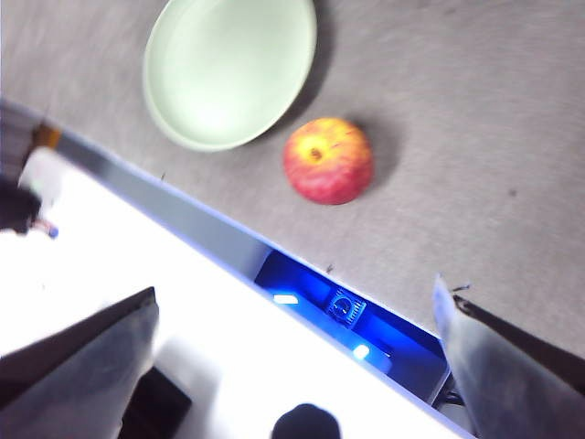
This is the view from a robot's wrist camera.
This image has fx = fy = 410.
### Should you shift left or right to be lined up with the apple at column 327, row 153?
right

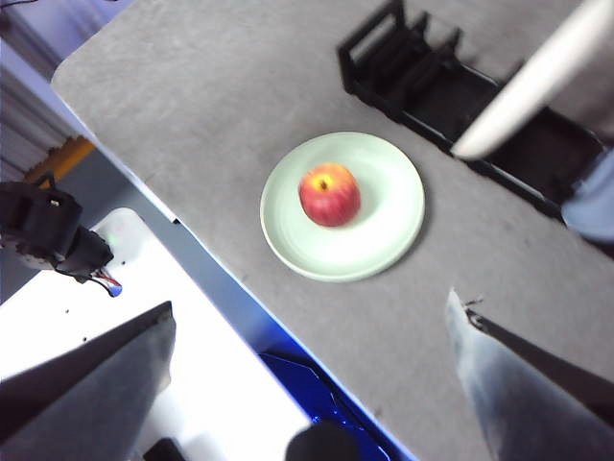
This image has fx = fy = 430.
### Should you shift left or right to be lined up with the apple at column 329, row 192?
right

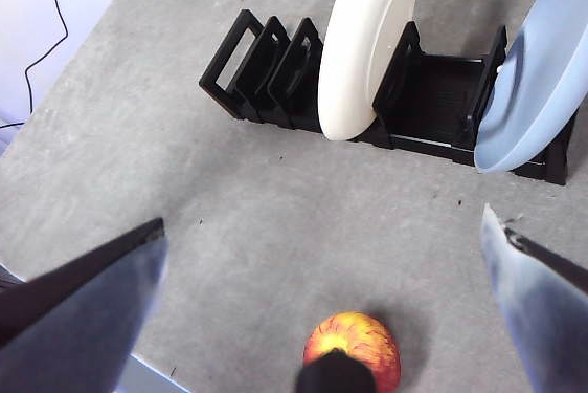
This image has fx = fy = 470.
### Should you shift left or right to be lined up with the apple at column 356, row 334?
right

